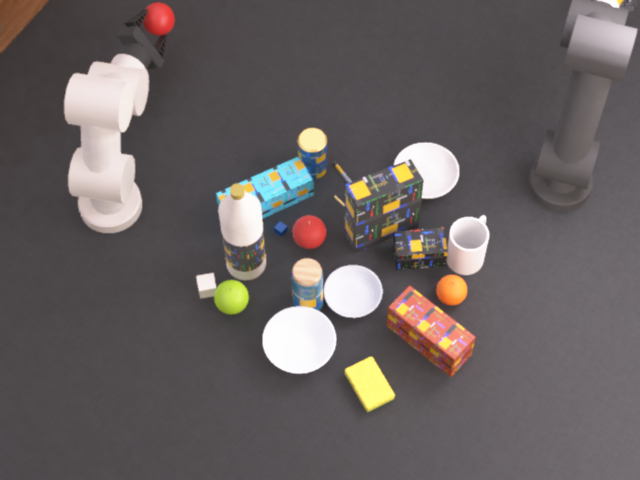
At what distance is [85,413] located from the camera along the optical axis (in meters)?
2.661

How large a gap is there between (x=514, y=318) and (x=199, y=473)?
2.478 feet

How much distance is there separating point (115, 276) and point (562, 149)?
1.021 metres

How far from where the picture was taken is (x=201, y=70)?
3096 millimetres

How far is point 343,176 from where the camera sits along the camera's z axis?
2.937 meters

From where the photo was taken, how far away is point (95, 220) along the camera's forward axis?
285.0 centimetres

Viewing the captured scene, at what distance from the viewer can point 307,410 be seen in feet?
8.729

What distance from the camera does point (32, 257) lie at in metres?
2.845

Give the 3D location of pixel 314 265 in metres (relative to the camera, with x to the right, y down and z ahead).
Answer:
(-0.012, 0.053, 2.660)

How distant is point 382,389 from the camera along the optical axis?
265.5 centimetres

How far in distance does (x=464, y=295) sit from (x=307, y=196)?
43.8 cm

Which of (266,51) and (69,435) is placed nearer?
(69,435)

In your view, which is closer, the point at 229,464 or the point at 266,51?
the point at 229,464

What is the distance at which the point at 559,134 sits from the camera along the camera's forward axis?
2728 mm

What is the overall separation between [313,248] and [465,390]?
18.56 inches

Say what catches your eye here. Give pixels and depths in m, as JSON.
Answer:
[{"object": "bottle", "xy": [242, 233], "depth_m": 2.630}]

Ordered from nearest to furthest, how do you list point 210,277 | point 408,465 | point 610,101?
point 408,465
point 210,277
point 610,101

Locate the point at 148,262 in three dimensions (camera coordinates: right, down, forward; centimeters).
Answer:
(-38.3, 5.0, 283.6)
